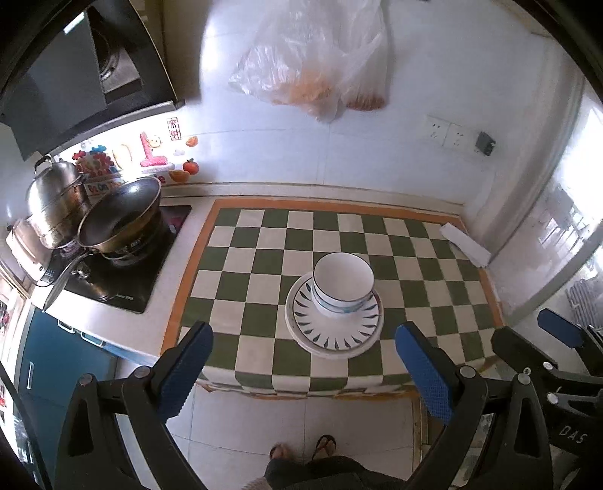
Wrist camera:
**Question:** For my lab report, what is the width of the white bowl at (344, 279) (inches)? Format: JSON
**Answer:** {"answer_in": 4.4}

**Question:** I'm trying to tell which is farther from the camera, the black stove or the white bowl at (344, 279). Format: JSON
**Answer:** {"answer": "black stove"}

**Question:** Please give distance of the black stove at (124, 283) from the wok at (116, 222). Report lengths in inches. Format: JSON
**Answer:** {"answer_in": 8.6}

